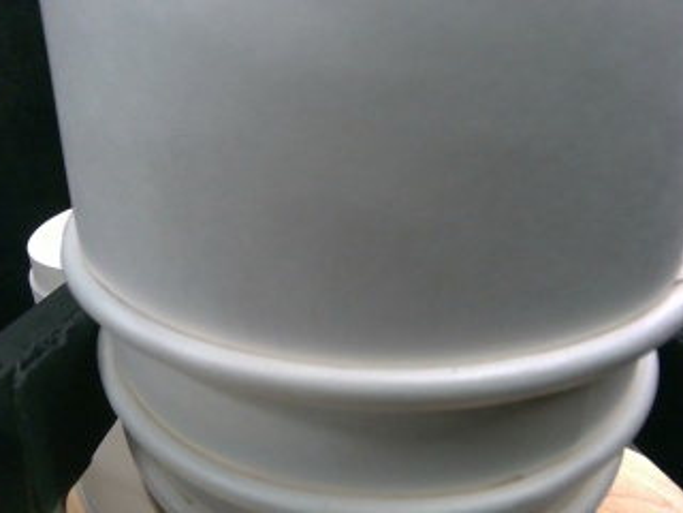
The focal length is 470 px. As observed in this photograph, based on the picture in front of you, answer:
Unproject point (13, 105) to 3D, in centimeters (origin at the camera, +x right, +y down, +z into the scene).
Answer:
(-72.0, -33.1, 97.1)

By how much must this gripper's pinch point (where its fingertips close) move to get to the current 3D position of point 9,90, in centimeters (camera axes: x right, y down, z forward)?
(-72.0, -36.5, 84.2)

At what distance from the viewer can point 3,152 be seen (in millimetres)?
983

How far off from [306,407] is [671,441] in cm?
6.1

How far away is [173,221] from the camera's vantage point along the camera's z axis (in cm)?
4.6

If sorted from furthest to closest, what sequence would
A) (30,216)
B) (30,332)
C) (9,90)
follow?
1. (30,216)
2. (9,90)
3. (30,332)

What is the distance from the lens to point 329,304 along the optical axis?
0.045m

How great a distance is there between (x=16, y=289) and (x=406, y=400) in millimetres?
1331

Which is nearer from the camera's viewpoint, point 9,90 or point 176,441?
point 176,441

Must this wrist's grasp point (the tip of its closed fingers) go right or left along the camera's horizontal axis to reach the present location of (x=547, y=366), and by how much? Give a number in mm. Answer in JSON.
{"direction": "right", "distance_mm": 19}

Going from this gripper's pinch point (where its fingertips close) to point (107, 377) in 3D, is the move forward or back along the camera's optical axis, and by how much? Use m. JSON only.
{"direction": "back", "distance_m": 0.046}

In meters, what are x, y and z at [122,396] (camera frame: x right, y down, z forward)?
(-0.031, 0.020, 0.064)

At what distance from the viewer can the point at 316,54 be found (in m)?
0.038

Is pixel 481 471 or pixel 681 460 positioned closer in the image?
pixel 481 471

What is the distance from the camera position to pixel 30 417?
0.059 m

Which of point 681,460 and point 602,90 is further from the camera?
point 681,460

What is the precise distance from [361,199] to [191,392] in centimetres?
3.1

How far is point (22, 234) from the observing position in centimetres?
106.7

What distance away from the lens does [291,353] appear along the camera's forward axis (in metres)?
0.047

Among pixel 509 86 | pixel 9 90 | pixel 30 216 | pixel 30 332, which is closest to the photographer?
pixel 509 86

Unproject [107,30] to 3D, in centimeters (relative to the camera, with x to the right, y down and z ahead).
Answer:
(-2.3, -2.2, 4.3)

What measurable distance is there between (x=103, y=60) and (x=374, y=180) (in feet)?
0.096

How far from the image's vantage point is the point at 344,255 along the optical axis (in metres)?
0.043

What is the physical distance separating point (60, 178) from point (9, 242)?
0.192 m

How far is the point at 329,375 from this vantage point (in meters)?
0.046

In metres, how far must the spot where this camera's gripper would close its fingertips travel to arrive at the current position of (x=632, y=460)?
0.342
